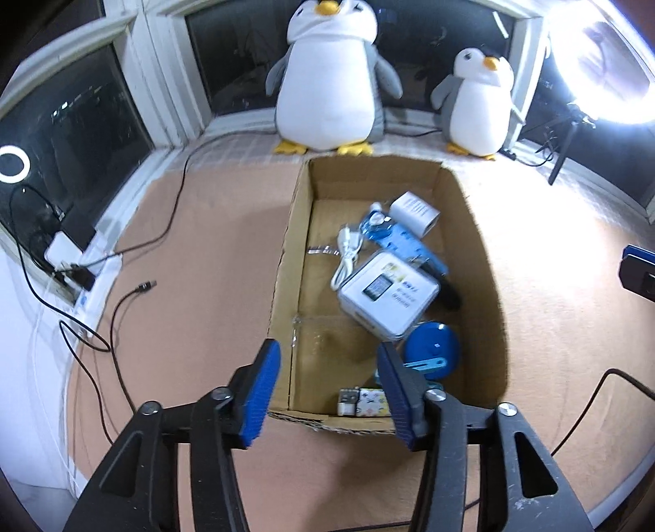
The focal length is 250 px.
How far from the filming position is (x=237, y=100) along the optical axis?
43.2 centimetres

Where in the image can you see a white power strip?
(62, 250)

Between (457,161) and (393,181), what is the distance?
18.6 cm

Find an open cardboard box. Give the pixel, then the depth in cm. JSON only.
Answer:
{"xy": [483, 262], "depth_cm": 18.6}

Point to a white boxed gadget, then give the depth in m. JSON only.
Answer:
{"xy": [389, 293], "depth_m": 0.209}

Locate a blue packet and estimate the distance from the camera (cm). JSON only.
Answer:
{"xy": [405, 242], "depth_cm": 25.5}

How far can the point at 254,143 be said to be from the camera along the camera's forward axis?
0.416m

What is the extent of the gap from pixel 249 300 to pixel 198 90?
1.620 feet

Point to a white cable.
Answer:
(348, 258)

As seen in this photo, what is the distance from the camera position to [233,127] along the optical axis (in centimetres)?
45.6

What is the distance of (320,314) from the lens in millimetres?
232

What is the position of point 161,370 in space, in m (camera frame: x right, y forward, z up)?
(-0.174, 0.212, -0.097)

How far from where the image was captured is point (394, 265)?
22.5 centimetres

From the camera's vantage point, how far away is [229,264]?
274mm

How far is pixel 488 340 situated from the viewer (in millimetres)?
166

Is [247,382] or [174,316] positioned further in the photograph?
[174,316]

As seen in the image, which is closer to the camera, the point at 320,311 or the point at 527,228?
the point at 320,311

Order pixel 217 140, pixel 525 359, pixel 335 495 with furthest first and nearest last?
1. pixel 217 140
2. pixel 525 359
3. pixel 335 495

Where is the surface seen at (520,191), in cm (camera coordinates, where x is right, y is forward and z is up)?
(33.6, 31.7, 15.1)

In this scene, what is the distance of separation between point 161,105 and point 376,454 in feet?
2.168

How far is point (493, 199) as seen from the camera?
12.06 inches

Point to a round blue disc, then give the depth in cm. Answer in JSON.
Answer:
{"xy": [434, 348], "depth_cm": 19.1}

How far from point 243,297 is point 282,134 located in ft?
0.924
